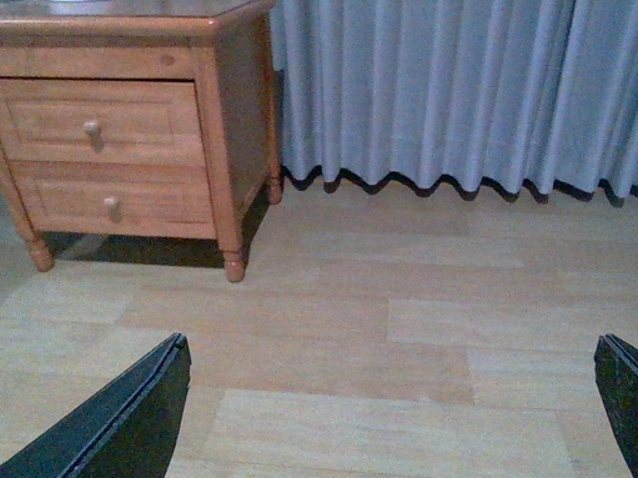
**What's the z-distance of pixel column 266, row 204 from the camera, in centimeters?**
133.5 centimeters.

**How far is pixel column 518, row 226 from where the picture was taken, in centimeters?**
119.6 centimeters.

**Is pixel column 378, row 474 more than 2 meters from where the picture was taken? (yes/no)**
No.

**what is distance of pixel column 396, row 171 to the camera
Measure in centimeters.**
142.3 centimeters.

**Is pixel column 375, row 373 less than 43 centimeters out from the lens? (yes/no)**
No.

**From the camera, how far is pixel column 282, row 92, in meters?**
1.239 meters.

